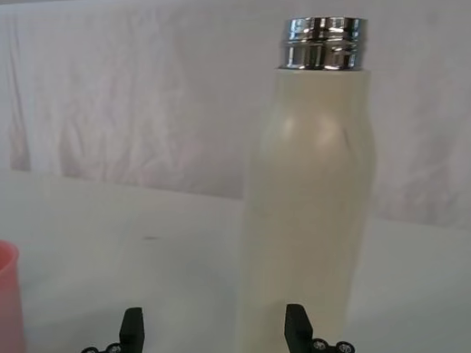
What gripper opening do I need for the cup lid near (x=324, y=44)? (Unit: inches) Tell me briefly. The width across the cup lid near (x=324, y=44) works out to 0.9 in.
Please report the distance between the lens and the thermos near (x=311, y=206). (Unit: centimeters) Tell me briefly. From where the picture was taken, the thermos near (x=311, y=206) is about 17.0 cm away.
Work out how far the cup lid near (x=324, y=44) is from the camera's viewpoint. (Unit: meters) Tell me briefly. Seen from the camera, the cup lid near (x=324, y=44) lies at a depth of 0.163 m.
